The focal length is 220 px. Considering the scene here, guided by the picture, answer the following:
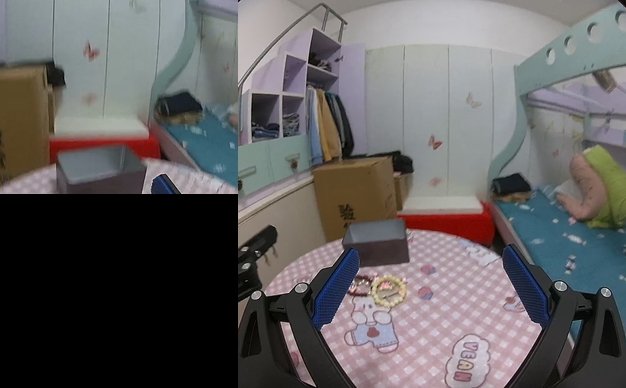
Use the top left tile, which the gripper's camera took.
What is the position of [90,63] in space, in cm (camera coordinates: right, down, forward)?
(-20.5, -24.8, 164.0)

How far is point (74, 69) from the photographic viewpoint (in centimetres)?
162.4

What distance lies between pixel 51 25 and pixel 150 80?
2.829 ft

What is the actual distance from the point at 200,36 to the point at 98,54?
896mm

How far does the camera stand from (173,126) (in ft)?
5.13

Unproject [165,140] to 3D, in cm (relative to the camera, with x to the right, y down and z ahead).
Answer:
(33.0, 29.5, 151.6)

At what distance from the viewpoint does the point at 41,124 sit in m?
0.95

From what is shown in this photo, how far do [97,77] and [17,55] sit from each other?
0.62 m

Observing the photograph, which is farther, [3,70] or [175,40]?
[175,40]

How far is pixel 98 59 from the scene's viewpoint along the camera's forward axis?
164.7 centimetres

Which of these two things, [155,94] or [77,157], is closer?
[77,157]

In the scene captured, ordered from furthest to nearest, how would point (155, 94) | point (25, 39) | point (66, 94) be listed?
point (155, 94) → point (66, 94) → point (25, 39)

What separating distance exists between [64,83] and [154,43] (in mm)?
770

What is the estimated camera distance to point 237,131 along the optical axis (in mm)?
1545

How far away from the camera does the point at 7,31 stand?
143.2cm

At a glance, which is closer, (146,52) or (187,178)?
(187,178)

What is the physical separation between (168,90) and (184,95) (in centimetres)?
17.3

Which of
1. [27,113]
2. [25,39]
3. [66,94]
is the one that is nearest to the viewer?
[27,113]

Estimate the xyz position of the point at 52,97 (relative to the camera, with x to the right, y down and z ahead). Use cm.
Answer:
(-40.9, 0.4, 133.6)

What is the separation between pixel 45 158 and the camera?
41.25 inches

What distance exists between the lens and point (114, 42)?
164.2 centimetres

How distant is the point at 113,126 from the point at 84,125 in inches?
8.08

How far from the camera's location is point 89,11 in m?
1.54
